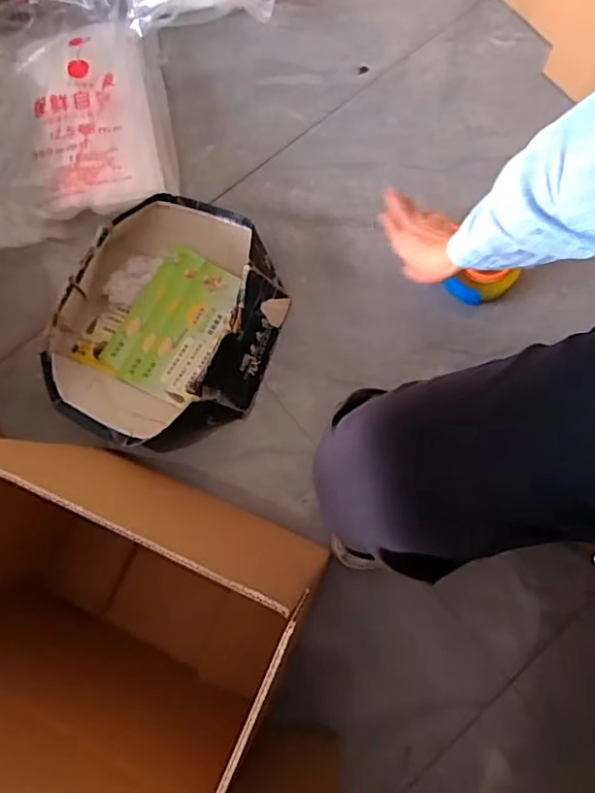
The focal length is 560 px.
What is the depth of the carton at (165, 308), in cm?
79.0
